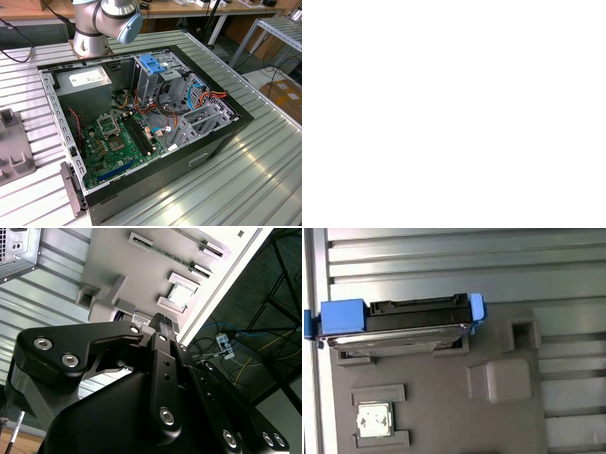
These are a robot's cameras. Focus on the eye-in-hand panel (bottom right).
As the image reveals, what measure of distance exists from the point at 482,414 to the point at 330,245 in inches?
9.61

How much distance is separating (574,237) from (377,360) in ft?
0.826

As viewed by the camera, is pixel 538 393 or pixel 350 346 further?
pixel 538 393

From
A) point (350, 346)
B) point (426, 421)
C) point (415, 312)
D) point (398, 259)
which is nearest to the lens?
point (415, 312)

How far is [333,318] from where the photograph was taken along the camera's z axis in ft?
0.684

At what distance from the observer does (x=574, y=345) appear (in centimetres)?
38.9

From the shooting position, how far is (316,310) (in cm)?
36.7

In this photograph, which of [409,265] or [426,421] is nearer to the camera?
[426,421]

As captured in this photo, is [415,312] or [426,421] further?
[426,421]

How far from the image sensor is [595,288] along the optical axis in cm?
39.8

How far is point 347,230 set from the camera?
1.232 feet

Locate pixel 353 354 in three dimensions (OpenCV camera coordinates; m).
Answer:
(-0.088, 0.011, 0.297)

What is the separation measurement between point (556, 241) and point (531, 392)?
0.227m

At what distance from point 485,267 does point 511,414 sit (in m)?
0.159

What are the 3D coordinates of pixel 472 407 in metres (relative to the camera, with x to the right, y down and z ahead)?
(0.018, 0.070, 0.362)

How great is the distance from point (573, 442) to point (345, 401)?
0.800 ft

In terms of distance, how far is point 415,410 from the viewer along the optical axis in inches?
13.96

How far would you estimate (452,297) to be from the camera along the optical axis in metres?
0.223

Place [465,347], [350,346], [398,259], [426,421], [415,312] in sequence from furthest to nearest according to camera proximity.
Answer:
[398,259], [426,421], [465,347], [350,346], [415,312]

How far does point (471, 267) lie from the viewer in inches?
15.18

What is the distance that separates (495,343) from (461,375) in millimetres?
48

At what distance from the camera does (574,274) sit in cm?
39.7

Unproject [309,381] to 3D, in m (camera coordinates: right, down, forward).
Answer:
(-0.154, 0.043, 0.354)
